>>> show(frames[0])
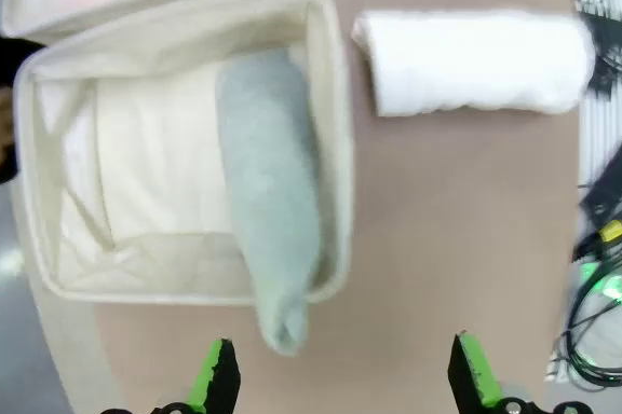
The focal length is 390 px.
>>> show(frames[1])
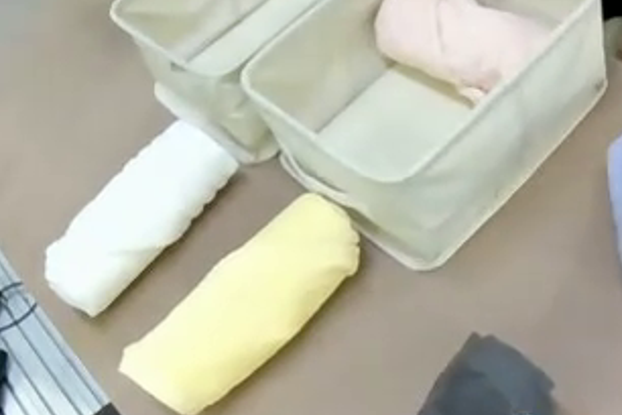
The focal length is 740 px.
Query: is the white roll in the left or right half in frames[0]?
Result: right
